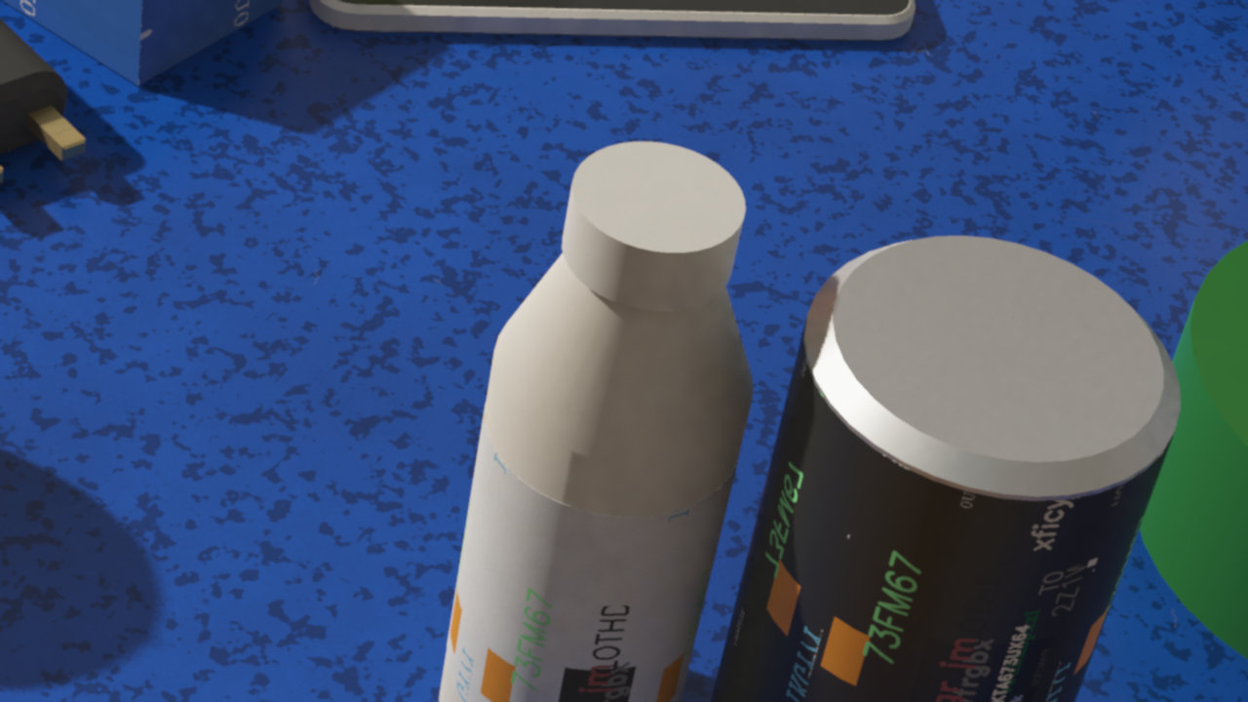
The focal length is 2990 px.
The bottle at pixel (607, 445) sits 51.9 cm from the camera.
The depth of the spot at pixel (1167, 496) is 64.9 cm.
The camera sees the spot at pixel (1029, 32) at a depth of 80.5 cm.
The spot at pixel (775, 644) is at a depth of 53.8 cm.
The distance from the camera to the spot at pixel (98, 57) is 73.4 cm.
